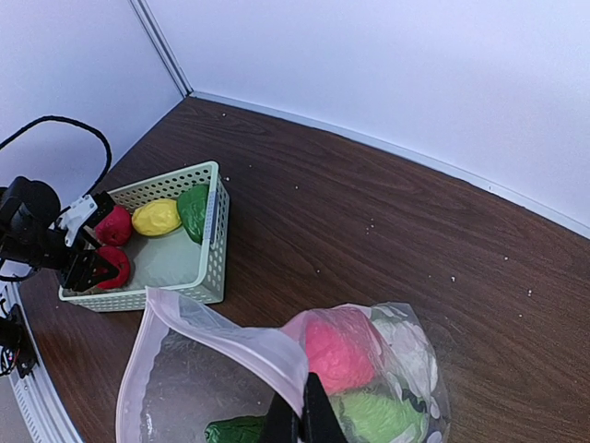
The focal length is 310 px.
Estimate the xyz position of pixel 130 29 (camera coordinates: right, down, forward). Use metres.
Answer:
(-0.433, -0.488, 0.616)

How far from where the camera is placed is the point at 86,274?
37.0 centimetres

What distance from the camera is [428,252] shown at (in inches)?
15.58

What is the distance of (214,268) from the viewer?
40.9 centimetres

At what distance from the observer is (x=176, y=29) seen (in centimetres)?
62.3

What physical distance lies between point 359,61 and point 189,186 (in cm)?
34.2

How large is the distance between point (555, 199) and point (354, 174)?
0.332 metres

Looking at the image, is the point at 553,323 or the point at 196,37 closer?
the point at 553,323

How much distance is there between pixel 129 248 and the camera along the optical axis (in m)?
0.519

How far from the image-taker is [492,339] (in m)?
0.311

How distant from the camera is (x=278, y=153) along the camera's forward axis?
564mm

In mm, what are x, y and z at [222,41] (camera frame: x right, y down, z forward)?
(-162, -375, 575)

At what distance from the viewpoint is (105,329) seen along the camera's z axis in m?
0.442

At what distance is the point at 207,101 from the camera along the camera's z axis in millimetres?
742

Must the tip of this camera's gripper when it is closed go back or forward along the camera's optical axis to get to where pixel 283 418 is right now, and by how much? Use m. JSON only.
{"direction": "back", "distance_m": 0.025}

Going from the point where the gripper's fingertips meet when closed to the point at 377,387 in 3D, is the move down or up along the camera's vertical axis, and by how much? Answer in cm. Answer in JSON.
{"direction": "down", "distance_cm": 6.5}

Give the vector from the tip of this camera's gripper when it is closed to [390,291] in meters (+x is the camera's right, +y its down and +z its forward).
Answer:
(0.114, 0.036, 0.289)

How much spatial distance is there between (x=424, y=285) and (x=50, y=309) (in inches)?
27.71

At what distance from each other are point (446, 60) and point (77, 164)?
81.9cm

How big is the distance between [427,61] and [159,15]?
64.7 centimetres

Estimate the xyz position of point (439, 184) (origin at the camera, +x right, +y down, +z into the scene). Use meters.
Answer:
(0.216, -0.055, 0.449)

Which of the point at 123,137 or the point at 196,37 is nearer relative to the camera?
the point at 196,37

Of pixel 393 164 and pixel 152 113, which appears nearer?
pixel 393 164

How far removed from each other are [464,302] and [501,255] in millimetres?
90

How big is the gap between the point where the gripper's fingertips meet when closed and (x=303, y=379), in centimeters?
1.2

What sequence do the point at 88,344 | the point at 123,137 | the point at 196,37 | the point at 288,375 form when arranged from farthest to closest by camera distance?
the point at 123,137 → the point at 196,37 → the point at 88,344 → the point at 288,375

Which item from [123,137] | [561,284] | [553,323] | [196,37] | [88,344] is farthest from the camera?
[123,137]
